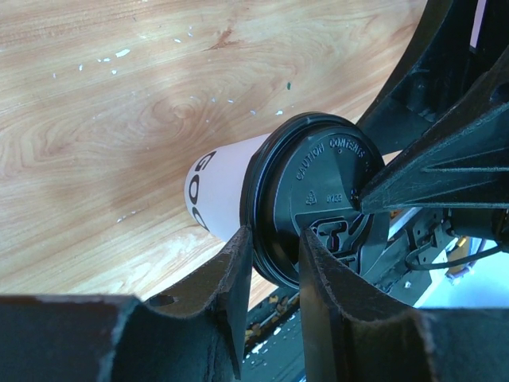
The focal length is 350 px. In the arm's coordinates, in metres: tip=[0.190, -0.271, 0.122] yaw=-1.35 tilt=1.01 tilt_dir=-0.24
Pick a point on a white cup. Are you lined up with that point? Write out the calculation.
White cup: at (214, 181)
Spot straight below the gripper: (274, 234)
Gap right in the picture ≈ -0.002 m
Gap up in the picture ≈ 0.023 m
Picture right, in the arm's axes = (cos(yaw), sin(yaw)) = (cos(-1.35), sin(-1.35)) = (0.219, -0.976)
Picture up, in the arm's axes = (-sin(yaw), cos(yaw)) = (0.976, 0.219)
Move = gap right * picture right + gap up * picture up = -0.002 * (0.219, -0.976) + 0.023 * (0.976, 0.219) = (0.022, 0.007) m
New position = tip + move = (0.190, -0.271) + (0.022, 0.007) = (0.212, -0.264) m
Length of the move = sqrt(0.022^2 + 0.007^2) = 0.023 m
Lined up (within 0.02 m)? 0.023 >= 0.02, so no
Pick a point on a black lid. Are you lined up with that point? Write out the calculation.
Black lid: at (315, 163)
Spot straight below the gripper: (274, 234)
Gap right in the picture ≈ 0.017 m
Gap up in the picture ≈ 0.032 m
Picture right, in the arm's axes = (cos(yaw), sin(yaw)) = (cos(-1.35), sin(-1.35)) = (0.219, -0.976)
Picture up, in the arm's axes = (-sin(yaw), cos(yaw)) = (0.976, 0.219)
Move = gap right * picture right + gap up * picture up = 0.017 * (0.219, -0.976) + 0.032 * (0.976, 0.219) = (0.035, -0.010) m
New position = tip + move = (0.190, -0.271) + (0.035, -0.010) = (0.225, -0.281) m
Length of the move = sqrt(0.035^2 + (-0.010)^2) = 0.036 m
Lined up (within 0.02 m)? 0.036 >= 0.02, so no
